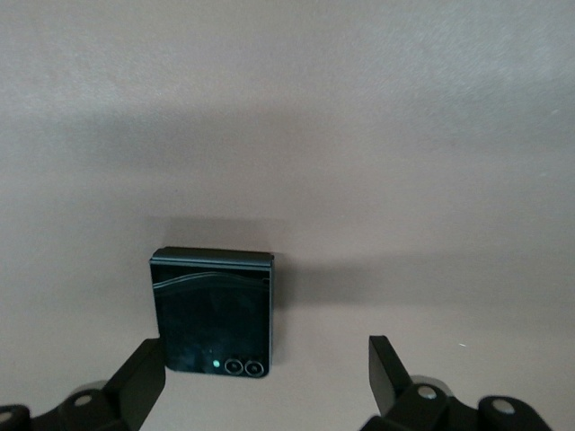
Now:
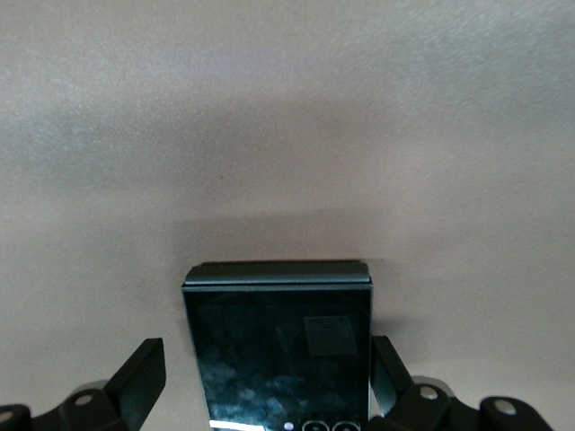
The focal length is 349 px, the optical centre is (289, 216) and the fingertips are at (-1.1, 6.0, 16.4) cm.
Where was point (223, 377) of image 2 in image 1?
[172, 325]
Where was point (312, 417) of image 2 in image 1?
[232, 357]
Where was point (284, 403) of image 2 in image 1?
[213, 346]
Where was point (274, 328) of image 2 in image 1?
[208, 292]
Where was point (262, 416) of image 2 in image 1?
[199, 355]
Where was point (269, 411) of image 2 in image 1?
[203, 352]
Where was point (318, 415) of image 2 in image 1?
[236, 356]
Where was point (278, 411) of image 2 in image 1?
[209, 352]
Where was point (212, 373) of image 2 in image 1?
[165, 321]
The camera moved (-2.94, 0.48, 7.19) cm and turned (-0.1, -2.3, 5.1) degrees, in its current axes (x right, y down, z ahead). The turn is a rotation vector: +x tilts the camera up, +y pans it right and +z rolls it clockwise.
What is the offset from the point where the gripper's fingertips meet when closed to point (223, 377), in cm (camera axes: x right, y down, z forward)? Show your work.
In image 1: (172, 325)
Lens distortion: small
Without the rotation = (172, 325) rotated by (0.1, 2.3, -5.1) degrees = (197, 332)
Parallax in y = 332 - 377 = -45 px
Pixels from centre = 332 - 216 = 116 px
Depth = (focal length × move down - pixels from centre × move ahead) / parallax = (349 × 0.48 - 116 × 7.19) / (-45) = (167.52 - 834.04) / (-45) = -666.52 / (-45) = 14.8 cm
Right of the camera = (x - centre x) × depth / focal length = (223 - 289) × 14.8 / 349 = -2.8 cm
Down from the camera = (y - centre y) × depth / focal length = (377 - 216) × 14.8 / 349 = 6.8 cm
From the fingertips = (right, down, depth) - fingertips = (-2.8, 6.8, 14.8) - (-1.1, 6.0, 16.4) = (-1.7, 0.8, -1.6) cm
Between the fingers? yes
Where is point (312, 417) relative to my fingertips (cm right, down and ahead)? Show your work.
In image 1: (232, 357)
Lens distortion: small
Without the rotation = (232, 357) rotated by (0.1, 2.3, -5.1) degrees = (259, 359)
Parallax in y = 359 - 417 = -58 px
Pixels from centre = 359 - 216 = 143 px
Depth = (focal length × move down - pixels from centre × move ahead) / parallax = (349 × 0.48 - 143 × 7.19) / (-58) = (167.52 - 1028.17) / (-58) = -860.65 / (-58) = 14.8 cm
Right of the camera = (x - centre x) × depth / focal length = (312 - 289) × 14.8 / 349 = 1.0 cm
Down from the camera = (y - centre y) × depth / focal length = (417 - 216) × 14.8 / 349 = 8.5 cm
From the fingertips = (right, down, depth) - fingertips = (1.0, 8.5, 14.8) - (-1.1, 6.0, 16.4) = (2.1, 2.5, -1.6) cm
Between the fingers? no
